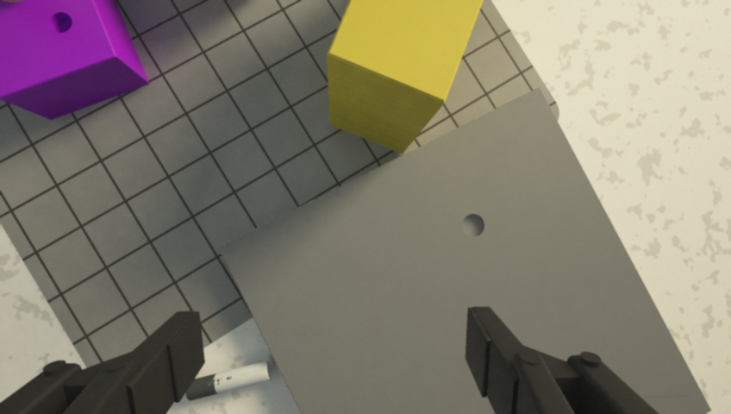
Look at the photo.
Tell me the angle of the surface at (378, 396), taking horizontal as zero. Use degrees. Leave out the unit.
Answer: 0
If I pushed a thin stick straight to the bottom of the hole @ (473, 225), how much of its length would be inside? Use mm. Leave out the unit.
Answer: 3
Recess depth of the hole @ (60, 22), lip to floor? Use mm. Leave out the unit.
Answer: 7
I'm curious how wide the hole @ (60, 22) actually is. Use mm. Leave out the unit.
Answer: 11
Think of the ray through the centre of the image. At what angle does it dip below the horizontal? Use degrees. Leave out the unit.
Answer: 84
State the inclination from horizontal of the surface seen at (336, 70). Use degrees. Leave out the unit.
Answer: 90
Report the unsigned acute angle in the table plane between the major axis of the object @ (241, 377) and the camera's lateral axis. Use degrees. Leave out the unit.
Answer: 13
